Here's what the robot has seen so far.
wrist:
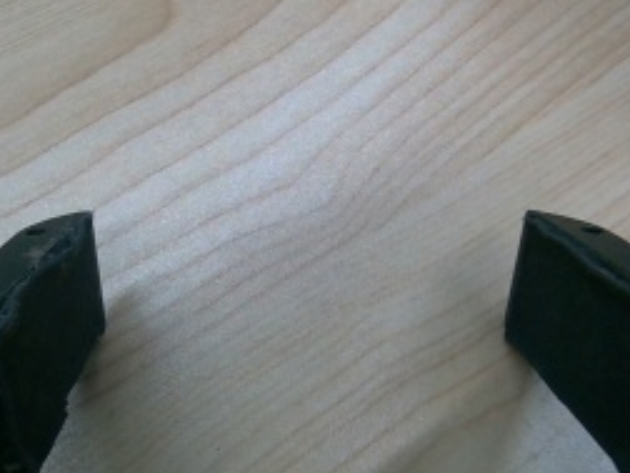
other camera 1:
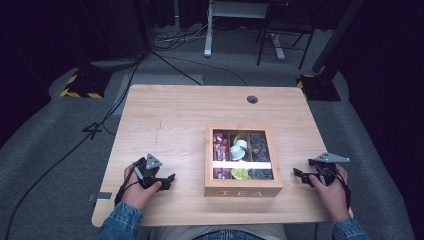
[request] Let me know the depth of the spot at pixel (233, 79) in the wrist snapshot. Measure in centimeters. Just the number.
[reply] 12.6
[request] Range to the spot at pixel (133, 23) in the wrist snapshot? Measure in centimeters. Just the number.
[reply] 13.2
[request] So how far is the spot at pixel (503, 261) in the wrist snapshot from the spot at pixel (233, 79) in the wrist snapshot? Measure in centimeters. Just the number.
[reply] 7.2
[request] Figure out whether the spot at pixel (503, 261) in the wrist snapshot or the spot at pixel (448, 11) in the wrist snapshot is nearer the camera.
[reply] spot at pixel (503, 261) in the wrist snapshot
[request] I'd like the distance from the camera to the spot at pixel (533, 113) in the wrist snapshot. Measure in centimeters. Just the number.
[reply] 12.8
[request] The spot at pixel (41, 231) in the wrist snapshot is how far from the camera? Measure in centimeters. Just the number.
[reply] 8.1
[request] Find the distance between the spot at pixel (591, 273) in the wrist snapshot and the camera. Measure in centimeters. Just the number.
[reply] 7.6
